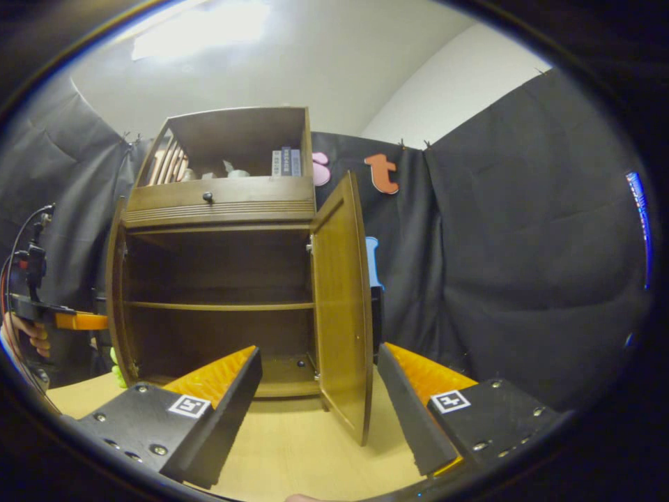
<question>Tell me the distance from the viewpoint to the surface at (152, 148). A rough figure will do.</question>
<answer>About 507 millimetres from the camera.</answer>
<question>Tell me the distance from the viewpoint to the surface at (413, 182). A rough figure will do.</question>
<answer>About 1174 millimetres from the camera.</answer>
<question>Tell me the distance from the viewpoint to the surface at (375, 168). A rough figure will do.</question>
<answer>About 1139 millimetres from the camera.</answer>
